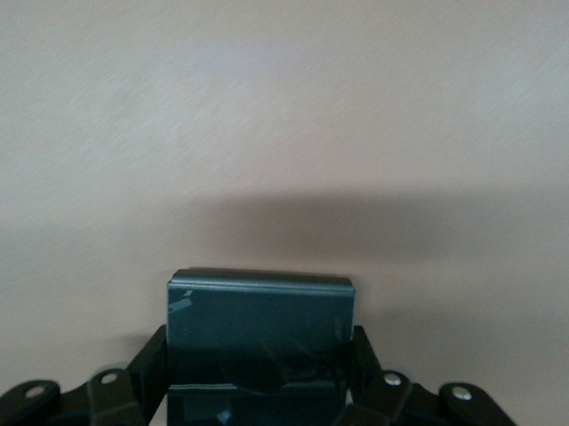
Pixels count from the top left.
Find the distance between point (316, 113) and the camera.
It's roughly 14.1 centimeters from the lens.

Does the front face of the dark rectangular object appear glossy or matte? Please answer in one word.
Glossy

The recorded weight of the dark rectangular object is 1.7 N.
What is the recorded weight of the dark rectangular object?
1.7 N

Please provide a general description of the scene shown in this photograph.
A dark rectangular object stands at the bottom centre of the view, with black mechanical arms extending to either side of it. Behind it is a plain beige surface, across which a soft shadow falls.

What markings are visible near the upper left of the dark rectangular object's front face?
Small pale streaks

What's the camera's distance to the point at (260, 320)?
Somewhere near 13.0 centimeters.

